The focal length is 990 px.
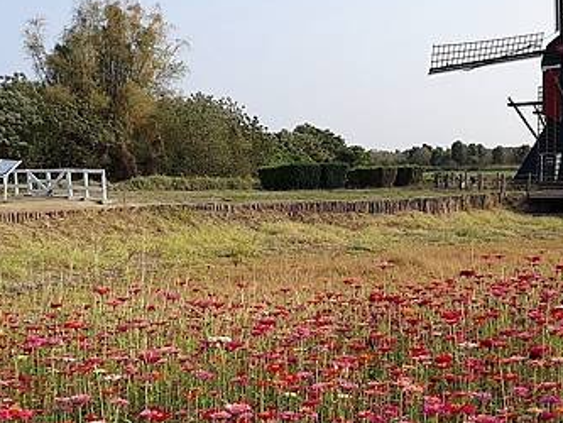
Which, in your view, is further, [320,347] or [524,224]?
[524,224]

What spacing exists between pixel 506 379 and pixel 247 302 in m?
3.01

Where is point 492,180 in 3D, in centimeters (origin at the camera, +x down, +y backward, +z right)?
(-90, -2826, 607)

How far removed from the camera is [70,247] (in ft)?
42.0

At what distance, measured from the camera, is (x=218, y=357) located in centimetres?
481

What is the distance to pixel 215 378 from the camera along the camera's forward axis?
15.0 ft

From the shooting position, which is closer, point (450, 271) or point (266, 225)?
point (450, 271)

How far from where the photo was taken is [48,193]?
20315 mm

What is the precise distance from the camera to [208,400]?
14.2 ft

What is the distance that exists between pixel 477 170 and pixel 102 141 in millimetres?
15489

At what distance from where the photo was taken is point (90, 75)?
35.1m

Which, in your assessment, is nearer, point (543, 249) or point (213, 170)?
point (543, 249)

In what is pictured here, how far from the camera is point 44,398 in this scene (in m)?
4.34

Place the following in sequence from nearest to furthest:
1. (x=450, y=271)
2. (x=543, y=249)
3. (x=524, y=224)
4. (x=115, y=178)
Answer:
(x=450, y=271) < (x=543, y=249) < (x=524, y=224) < (x=115, y=178)

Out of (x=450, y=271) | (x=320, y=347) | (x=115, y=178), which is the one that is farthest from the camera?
(x=115, y=178)

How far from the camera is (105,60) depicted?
117 feet

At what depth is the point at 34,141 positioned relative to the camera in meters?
31.6

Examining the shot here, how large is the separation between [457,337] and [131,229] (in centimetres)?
1116

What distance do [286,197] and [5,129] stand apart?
11.8m

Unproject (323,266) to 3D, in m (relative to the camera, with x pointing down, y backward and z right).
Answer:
(0.64, -11.39, 0.49)

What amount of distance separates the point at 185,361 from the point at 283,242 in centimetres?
1051

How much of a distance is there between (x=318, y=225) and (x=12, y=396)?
44.3 feet

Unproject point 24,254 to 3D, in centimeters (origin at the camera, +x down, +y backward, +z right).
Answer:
(53, -1217, -314)
